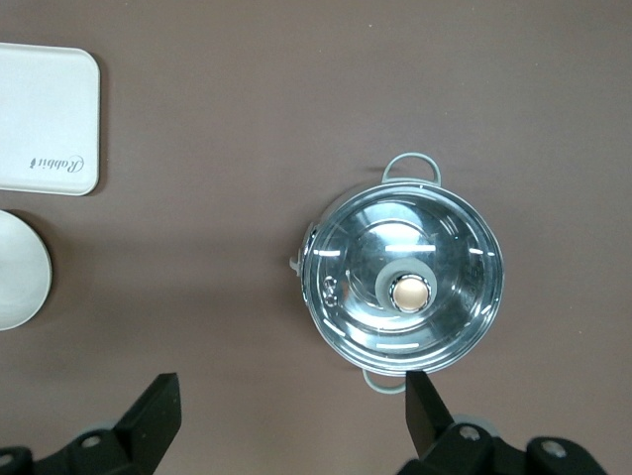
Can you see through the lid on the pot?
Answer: Yes, the pot's lid is see-through.
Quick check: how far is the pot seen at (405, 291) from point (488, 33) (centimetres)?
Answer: Approx. 40.5 centimeters.
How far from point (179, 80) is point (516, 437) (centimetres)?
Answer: Approx. 77.5 centimeters.
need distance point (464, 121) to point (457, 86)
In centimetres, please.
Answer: Approx. 5.1 centimeters.
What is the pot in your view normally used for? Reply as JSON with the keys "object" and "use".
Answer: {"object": "pot", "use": "cooking food such as soups and stews"}
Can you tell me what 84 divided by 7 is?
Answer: 84 divided by 7 is 12.
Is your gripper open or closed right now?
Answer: It's open.
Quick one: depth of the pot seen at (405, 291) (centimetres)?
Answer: Approx. 41.6 centimeters.
